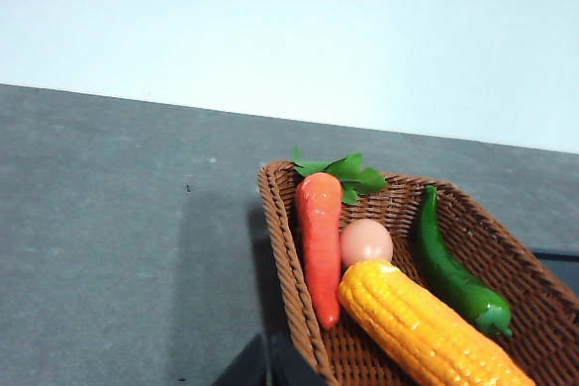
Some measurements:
Question: What is the forward (approach-axis) distance from the jaw tips to the green pepper at <454, 284> (cm)?
Answer: 19

Question: What movement along the gripper's own three axes takes its tips to the corn at <450, 358> (cm)? Use signs: + is right and down and forward.
Answer: [+10, +7, +10]

Question: Which direction, up or down in its own view, must the hand go to point right at the brown wicker basket at <348, 360>?
Answer: down

Question: What's the approach distance from the fingertips to the red-orange carrot at <318, 193> (cm)?
Answer: 24

Question: Where is the green pepper at <454, 284> left-right relative to the gripper fingers, and how far (cm)? Positive means right.
Answer: +13

Question: The gripper must shift which way to line up with the red-orange carrot at <318, 193>, left or right?
Answer: right

